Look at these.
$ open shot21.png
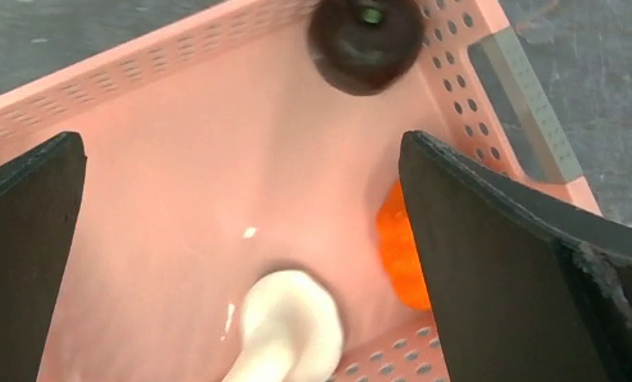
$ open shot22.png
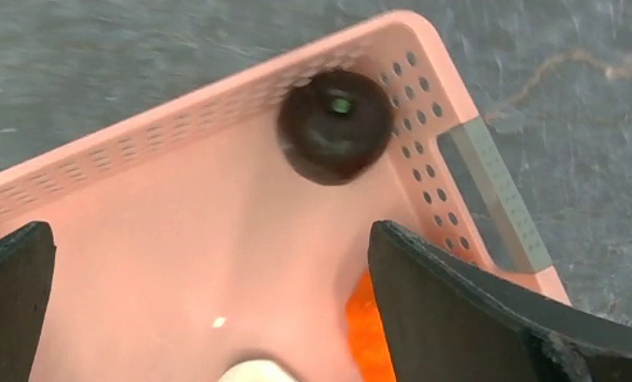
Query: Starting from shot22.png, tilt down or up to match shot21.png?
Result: Down
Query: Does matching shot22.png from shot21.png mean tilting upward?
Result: Yes
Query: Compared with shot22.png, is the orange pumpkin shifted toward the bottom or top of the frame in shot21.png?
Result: Top
